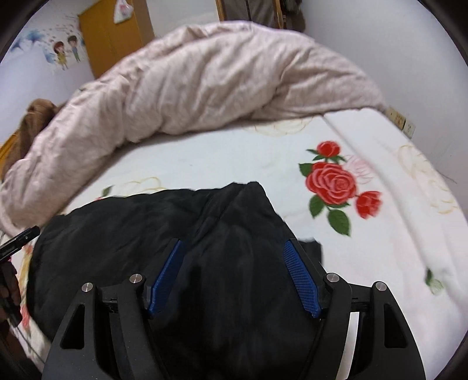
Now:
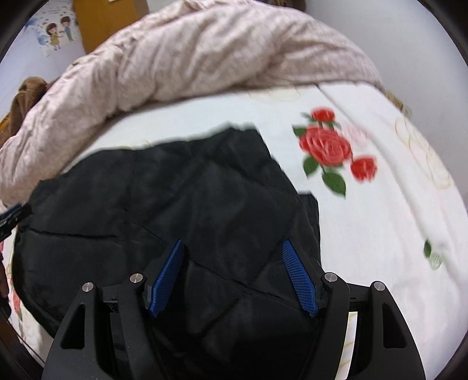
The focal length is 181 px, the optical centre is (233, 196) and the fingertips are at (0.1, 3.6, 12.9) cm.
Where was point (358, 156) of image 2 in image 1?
[362, 191]
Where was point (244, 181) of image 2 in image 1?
[250, 237]
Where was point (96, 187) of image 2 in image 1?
[109, 223]
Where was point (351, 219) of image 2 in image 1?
[354, 257]
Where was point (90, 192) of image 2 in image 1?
[103, 227]
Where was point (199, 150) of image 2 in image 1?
[206, 199]
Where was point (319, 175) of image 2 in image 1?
[325, 216]
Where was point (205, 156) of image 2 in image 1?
[214, 209]
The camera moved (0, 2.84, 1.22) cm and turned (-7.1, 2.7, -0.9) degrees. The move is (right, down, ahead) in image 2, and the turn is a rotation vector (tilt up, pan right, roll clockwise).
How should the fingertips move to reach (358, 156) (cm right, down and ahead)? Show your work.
In image 1: (362, 191)
Lens distortion: too large to triangulate
Depth ~ 22.4 cm
Right of the camera ~ 19.3 cm
Down from the camera ~ -6.2 cm
Offset = (right, down, depth) - fingertips = (19.3, -6.2, 22.4) - (0.1, 3.6, 12.9) = (19.2, -9.8, 9.5) cm
Between the fingers? no
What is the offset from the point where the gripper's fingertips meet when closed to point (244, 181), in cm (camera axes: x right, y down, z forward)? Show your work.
In image 1: (250, 237)
Lens distortion: small
Corrected for the turn = (250, 237) rotated by (7.1, -2.7, 0.9) degrees = (241, 214)
Disparity in y = 214 - 181 = 33 px
Pixels from centre = 214 - 196 = 18 px
Depth = (focal length * move down - pixels from centre * move ahead) / disparity = (181 * 2.84 - 18 * 1.22) / 33 = (514.04 - 21.96) / 33 = 492.08 / 33 = 14.9 cm
Right of the camera = (x - centre x) * depth / focal length = (244 - 233) * 14.9 / 181 = 0.9 cm
Down from the camera = (y - centre y) * depth / focal length = (181 - 196) * 14.9 / 181 = -1.2 cm
Offset = (right, down, depth) - fingertips = (0.9, -1.2, 14.9) - (0.1, 3.6, 12.9) = (0.8, -4.8, 2.0) cm
Between the fingers? no
